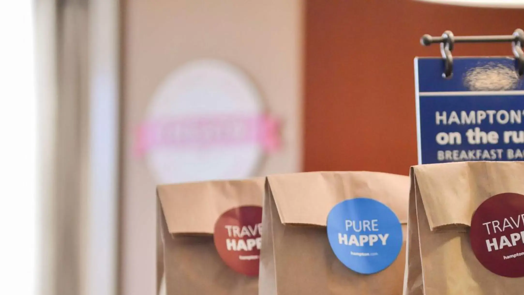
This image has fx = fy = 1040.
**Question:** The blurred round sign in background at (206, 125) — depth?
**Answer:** About 200.1 centimetres

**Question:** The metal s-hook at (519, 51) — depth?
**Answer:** About 89.7 centimetres

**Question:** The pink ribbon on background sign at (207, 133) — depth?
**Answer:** About 200.4 centimetres

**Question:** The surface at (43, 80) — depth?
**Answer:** About 197.4 centimetres

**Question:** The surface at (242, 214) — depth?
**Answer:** About 91.9 centimetres

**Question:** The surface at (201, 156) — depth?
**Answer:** About 200.9 centimetres

